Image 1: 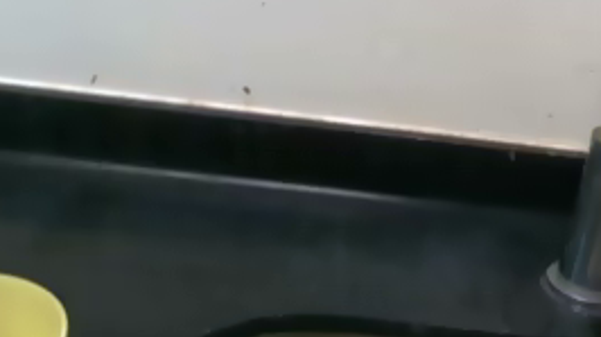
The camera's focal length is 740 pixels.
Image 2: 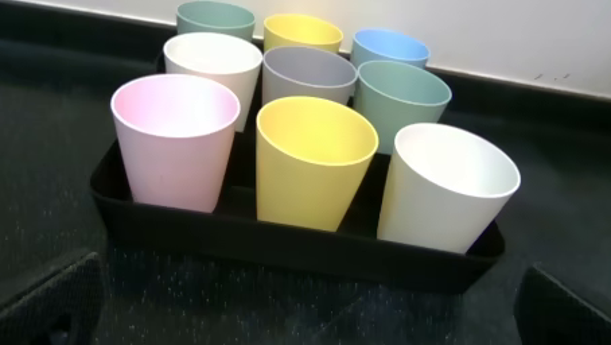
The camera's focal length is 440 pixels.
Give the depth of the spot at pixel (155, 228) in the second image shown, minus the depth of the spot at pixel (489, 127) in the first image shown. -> -241 mm
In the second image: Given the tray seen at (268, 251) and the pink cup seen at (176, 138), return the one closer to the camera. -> The pink cup
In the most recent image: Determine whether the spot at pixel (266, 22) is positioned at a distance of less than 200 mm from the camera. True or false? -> False
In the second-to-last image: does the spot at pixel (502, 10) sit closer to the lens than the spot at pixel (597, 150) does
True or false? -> False
